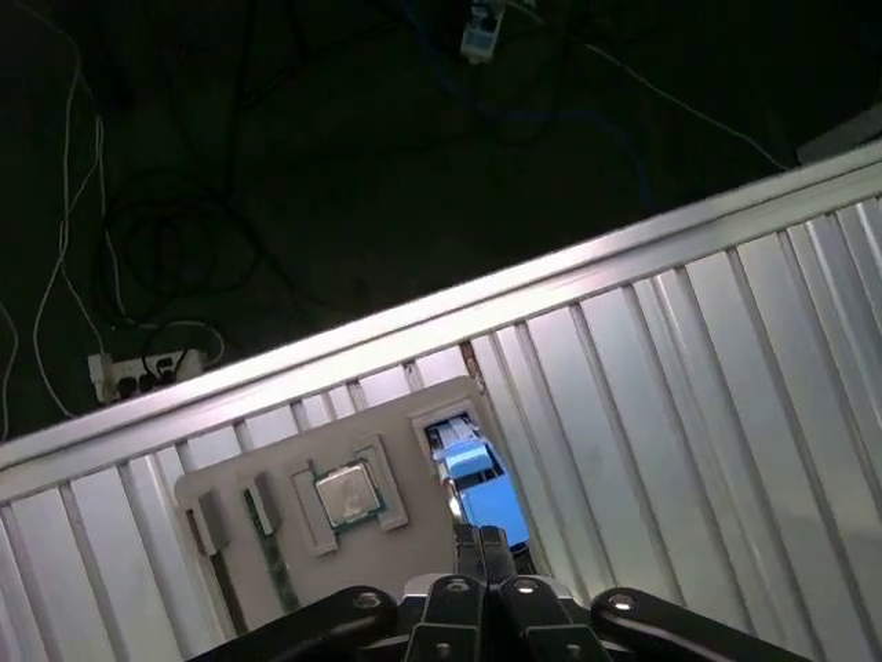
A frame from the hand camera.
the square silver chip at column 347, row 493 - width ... 3.5 centimetres.
